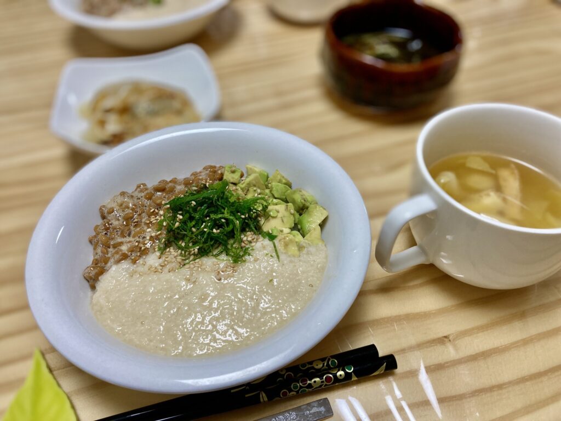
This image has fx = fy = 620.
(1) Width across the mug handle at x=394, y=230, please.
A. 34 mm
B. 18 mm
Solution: A.
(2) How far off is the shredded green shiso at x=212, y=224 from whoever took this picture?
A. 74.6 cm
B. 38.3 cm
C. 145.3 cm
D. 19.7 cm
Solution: B.
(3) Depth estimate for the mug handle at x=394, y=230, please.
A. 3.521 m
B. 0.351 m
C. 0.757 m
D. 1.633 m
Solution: B.
